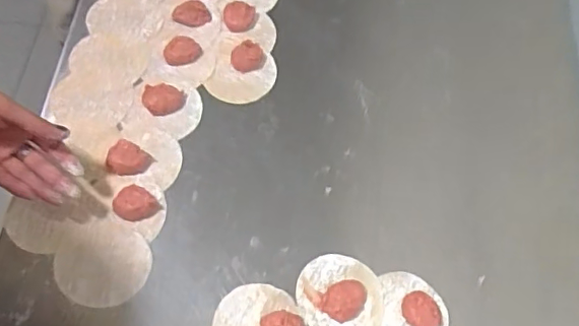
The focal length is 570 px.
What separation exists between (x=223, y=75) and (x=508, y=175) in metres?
0.329

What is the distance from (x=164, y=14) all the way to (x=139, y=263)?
309 millimetres

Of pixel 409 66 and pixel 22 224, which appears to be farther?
pixel 409 66

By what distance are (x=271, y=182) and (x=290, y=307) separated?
0.455ft

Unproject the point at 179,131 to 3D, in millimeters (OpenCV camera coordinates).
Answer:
(-117, -33, 608)

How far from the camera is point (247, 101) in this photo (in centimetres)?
64.0

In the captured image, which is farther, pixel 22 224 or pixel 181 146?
pixel 181 146

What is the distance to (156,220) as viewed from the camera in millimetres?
560

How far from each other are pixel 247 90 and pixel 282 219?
15.9 cm

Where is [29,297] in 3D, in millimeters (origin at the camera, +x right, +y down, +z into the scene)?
(-236, 122, 508)

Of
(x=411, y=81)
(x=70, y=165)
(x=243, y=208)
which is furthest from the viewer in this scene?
(x=411, y=81)

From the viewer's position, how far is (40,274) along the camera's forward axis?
0.521 meters

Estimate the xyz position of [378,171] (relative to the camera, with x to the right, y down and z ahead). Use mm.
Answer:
(95, 9, 615)

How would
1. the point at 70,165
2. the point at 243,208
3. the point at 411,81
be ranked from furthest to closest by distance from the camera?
the point at 411,81, the point at 243,208, the point at 70,165

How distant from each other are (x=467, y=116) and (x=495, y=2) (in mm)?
179

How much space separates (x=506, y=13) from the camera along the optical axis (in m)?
0.727

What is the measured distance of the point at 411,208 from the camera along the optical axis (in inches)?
23.35

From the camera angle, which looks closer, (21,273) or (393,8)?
(21,273)

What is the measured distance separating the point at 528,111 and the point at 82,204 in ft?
1.608

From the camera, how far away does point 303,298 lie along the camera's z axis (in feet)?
1.745

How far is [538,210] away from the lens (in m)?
0.595

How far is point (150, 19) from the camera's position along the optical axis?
0.678m

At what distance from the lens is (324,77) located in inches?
26.39
